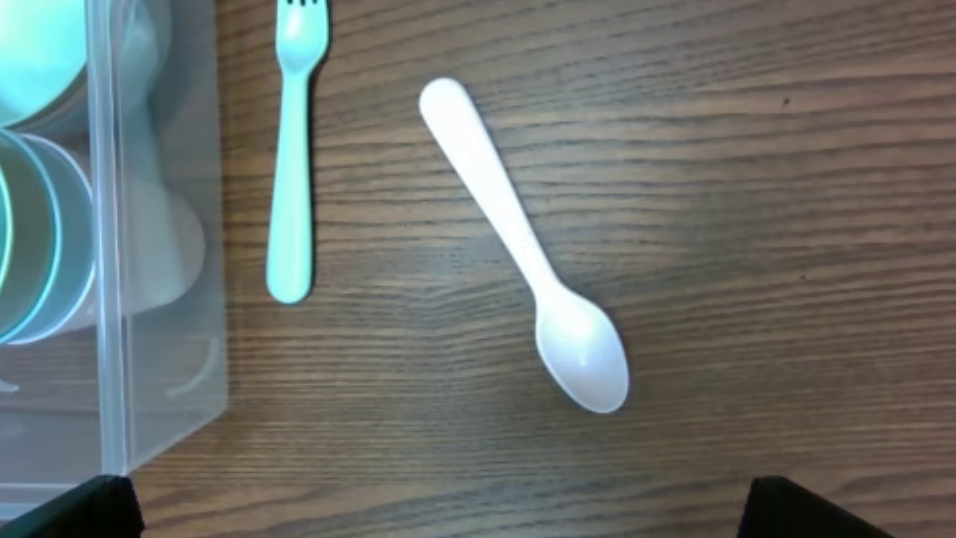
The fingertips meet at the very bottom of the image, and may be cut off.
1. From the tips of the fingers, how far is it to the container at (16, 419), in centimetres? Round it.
Something like 32 centimetres.
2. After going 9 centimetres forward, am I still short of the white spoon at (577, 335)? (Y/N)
Y
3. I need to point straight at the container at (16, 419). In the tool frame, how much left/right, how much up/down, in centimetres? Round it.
The in-plane displacement from the gripper axis to the container at (16, 419) amounts to 22 centimetres to the left and 13 centimetres down.
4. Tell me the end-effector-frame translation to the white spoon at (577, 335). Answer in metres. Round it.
It's 0.06 metres to the right, 0.06 metres down and 0.16 metres forward.
